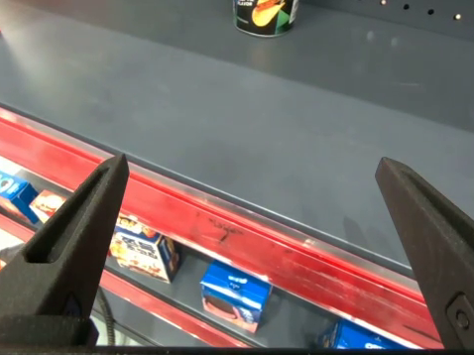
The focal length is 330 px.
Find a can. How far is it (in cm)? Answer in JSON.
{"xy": [265, 14], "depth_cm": 30.3}
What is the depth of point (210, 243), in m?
0.218
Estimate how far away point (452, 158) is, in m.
0.227
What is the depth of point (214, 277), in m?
0.430
